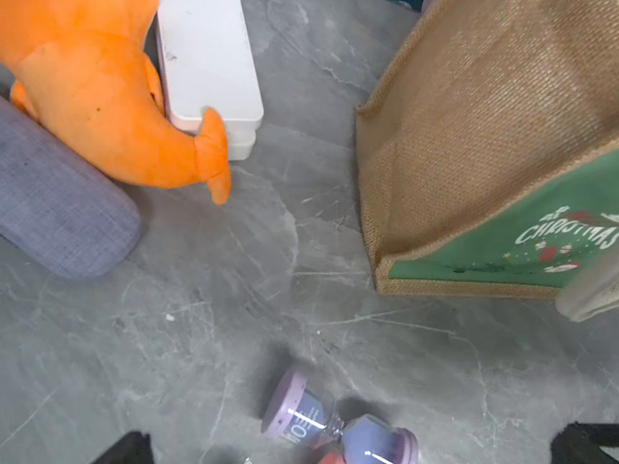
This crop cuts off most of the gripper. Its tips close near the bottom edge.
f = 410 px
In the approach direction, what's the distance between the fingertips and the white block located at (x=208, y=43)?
27.2 cm
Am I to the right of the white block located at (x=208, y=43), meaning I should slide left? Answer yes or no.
Yes
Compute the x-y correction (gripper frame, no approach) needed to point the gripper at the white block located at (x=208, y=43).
Left 11.4 cm; up 6.1 cm
